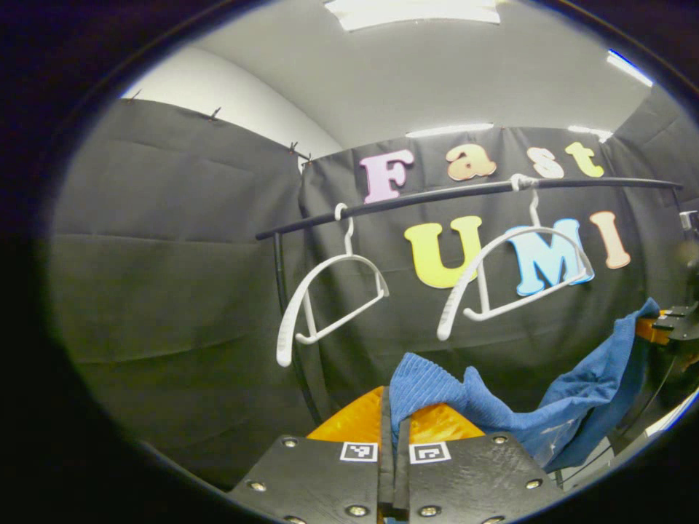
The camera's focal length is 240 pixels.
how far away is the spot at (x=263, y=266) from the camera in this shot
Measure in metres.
0.978 m
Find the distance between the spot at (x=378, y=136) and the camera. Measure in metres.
2.531 m
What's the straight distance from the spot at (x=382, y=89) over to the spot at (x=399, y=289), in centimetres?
226.0 cm
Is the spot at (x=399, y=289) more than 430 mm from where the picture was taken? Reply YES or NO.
YES
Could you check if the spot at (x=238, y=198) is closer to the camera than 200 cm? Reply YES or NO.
YES
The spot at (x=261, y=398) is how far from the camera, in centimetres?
74.6 cm
